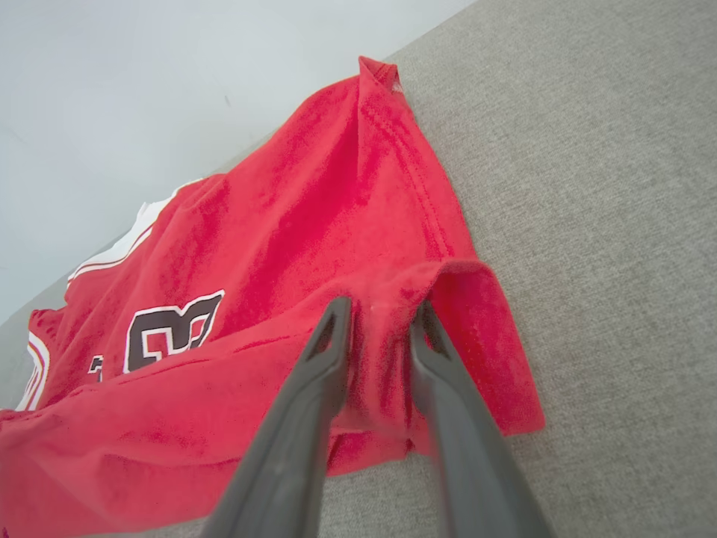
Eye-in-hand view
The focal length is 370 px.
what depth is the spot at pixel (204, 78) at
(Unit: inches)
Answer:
Close to 19.5 inches.
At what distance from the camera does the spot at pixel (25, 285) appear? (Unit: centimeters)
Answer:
74.0 centimeters from the camera.
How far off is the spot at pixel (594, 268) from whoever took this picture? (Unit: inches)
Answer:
It's 5.1 inches away.
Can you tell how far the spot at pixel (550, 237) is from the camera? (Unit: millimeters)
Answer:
145 millimeters, roughly.
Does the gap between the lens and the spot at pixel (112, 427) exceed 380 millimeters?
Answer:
no
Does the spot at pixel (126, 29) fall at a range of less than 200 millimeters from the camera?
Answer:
no
